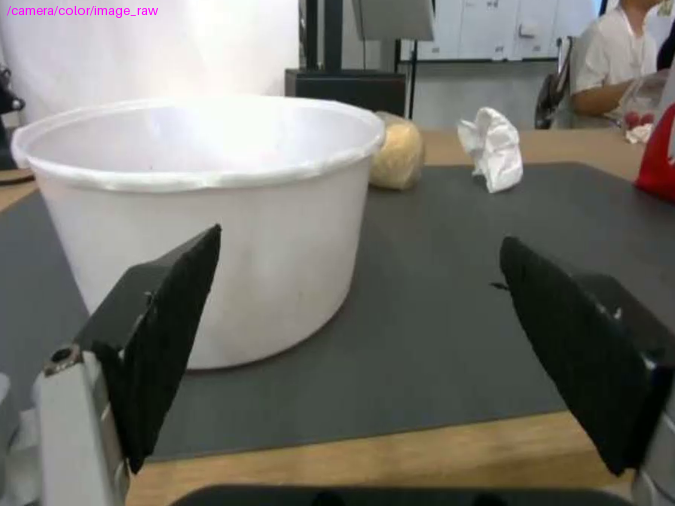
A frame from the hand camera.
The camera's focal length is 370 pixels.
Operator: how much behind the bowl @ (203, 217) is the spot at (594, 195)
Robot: About 300 millimeters
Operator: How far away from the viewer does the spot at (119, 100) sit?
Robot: About 707 millimeters
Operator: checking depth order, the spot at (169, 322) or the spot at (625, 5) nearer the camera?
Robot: The spot at (169, 322)
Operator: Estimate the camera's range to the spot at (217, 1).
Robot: About 683 millimeters
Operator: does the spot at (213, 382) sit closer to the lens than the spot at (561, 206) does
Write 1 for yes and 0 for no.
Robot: 1
